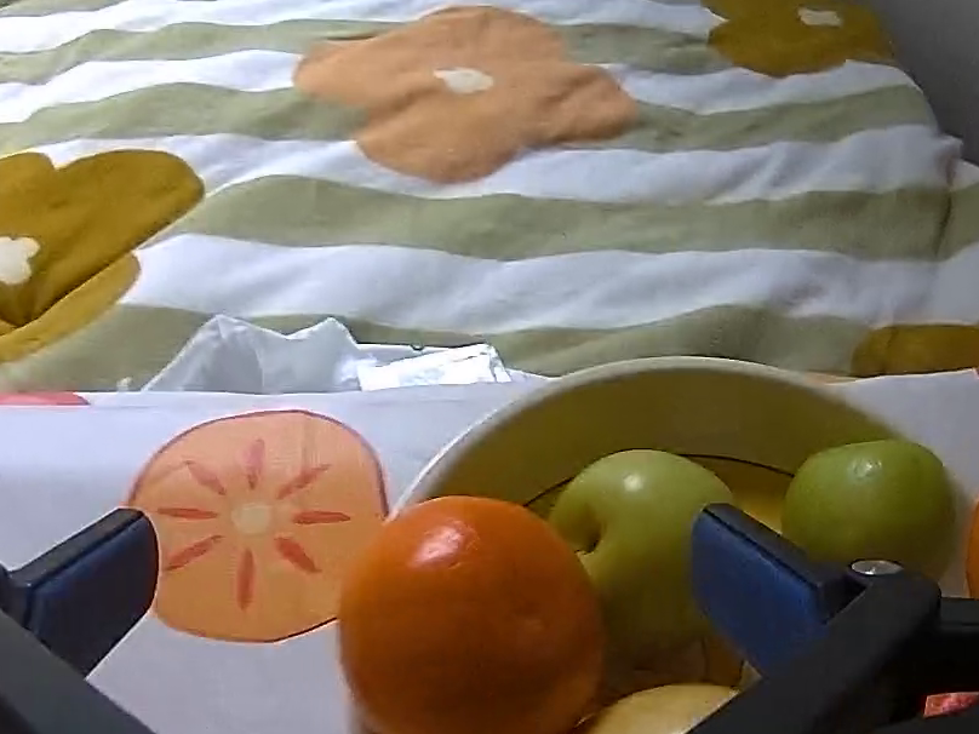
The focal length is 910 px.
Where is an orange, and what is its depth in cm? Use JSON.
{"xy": [469, 614], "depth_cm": 17.5}
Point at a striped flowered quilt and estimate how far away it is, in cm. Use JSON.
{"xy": [570, 127], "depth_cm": 74.7}
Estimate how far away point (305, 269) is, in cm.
60.6
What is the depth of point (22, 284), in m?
0.605
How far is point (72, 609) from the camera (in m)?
0.114
